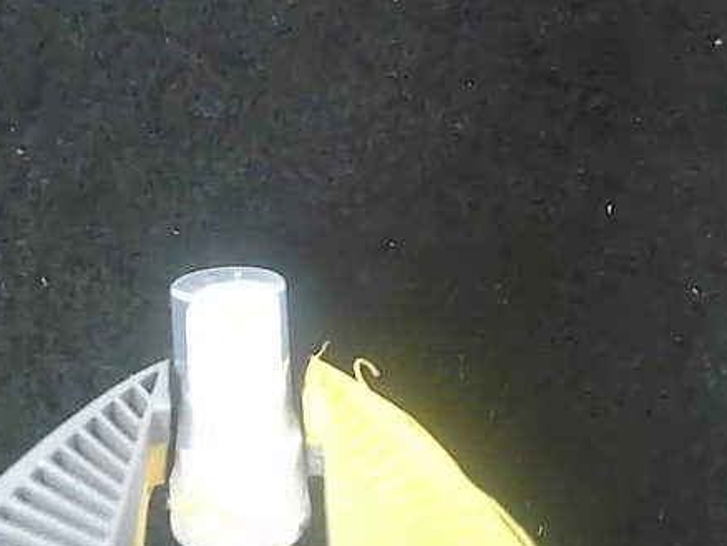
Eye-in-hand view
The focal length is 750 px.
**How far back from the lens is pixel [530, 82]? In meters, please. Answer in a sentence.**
I'd say 0.159 m.

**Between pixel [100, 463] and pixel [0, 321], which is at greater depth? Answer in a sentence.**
The farther one is pixel [0, 321].

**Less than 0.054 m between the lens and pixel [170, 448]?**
No

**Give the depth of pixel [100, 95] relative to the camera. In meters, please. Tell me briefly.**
Roughly 0.139 m from the viewpoint.

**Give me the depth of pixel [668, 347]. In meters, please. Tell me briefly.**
0.165 m from the camera.

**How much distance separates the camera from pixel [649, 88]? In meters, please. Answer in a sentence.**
It's 0.165 m away.

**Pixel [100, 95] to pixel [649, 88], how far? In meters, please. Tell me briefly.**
Roughly 0.111 m.

